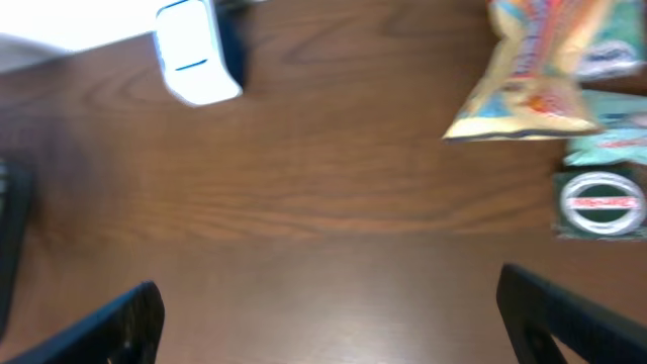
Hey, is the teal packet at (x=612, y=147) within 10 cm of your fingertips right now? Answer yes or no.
No.

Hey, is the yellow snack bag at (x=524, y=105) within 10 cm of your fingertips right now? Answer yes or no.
No.

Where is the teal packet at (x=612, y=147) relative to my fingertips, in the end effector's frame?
Right by 26.1 cm, down by 2.3 cm, forward by 20.9 cm.

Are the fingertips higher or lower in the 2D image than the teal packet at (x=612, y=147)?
Lower.

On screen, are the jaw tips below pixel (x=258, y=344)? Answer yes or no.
No.

